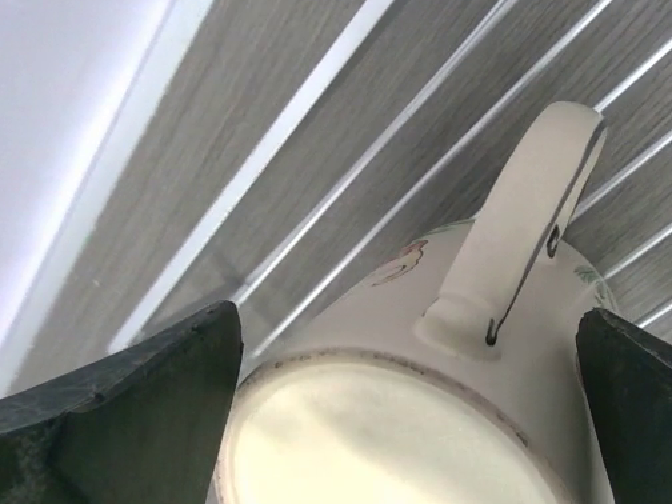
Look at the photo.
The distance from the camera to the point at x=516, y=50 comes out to 0.233 m.
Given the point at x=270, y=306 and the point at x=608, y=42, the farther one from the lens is the point at x=270, y=306.
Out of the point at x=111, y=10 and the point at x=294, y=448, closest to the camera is the point at x=294, y=448.
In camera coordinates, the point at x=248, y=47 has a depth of 0.296 m.
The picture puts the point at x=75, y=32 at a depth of 0.300 m.
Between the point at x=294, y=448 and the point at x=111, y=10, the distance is 0.256 m.
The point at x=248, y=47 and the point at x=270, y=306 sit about 0.141 m from each other.
